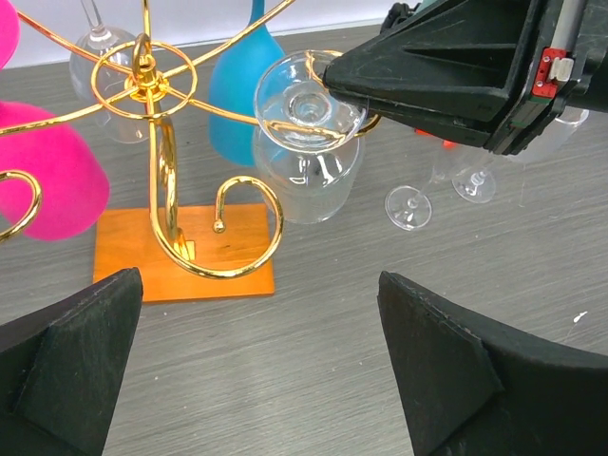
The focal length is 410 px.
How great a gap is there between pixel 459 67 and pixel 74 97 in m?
0.568

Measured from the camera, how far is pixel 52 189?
0.284 m

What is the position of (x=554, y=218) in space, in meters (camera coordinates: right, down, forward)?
(0.366, -0.015, 0.635)

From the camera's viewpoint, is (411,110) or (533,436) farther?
(411,110)

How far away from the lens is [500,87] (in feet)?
0.599

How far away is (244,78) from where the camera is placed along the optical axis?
1.053 feet

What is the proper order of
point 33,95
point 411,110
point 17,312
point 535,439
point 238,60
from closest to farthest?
1. point 535,439
2. point 411,110
3. point 238,60
4. point 17,312
5. point 33,95

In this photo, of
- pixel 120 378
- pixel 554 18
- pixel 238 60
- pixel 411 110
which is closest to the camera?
pixel 120 378

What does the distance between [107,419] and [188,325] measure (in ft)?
1.229

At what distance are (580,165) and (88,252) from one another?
741 mm

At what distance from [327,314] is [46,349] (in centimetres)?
44.7

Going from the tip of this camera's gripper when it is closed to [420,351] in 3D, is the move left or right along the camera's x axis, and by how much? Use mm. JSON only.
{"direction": "right", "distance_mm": 48}

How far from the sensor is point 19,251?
1.541 ft

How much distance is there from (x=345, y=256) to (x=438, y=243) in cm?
13.5

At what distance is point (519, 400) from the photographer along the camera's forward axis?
0.072 meters

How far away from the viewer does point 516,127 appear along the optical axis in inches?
7.59

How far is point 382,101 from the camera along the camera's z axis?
20.2cm

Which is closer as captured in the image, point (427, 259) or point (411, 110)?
point (411, 110)

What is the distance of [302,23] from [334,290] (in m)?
0.467

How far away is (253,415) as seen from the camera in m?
0.451

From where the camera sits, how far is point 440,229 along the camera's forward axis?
59.2 centimetres

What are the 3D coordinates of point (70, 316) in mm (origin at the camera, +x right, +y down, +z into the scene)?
(-56, 21, 93)

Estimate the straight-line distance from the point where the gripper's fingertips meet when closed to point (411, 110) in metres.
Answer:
0.118

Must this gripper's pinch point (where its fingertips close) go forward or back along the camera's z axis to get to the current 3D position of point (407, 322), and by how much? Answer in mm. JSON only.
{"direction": "back", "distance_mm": 24}

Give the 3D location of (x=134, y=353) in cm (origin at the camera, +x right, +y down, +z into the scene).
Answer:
(-19.4, 14.4, 45.1)

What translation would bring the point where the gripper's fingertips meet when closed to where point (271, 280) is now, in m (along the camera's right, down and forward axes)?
(-0.024, 0.045, 0.348)

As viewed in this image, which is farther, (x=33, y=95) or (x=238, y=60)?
(x=33, y=95)
